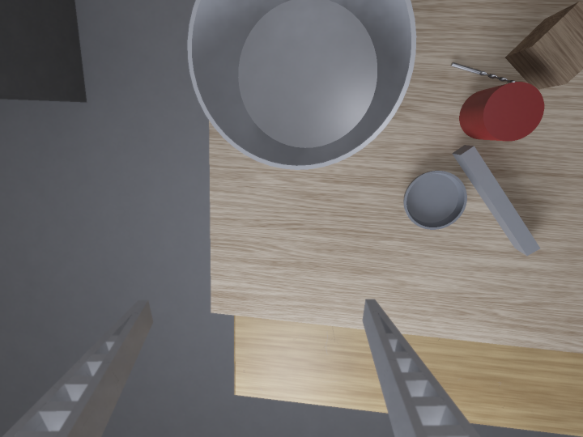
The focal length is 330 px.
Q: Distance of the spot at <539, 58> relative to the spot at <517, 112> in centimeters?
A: 4.1 centimeters
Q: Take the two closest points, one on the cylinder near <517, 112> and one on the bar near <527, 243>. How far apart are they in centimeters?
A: 0.8 centimeters
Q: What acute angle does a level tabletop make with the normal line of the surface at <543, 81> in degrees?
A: 0°
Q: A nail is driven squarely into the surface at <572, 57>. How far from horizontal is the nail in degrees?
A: 90°
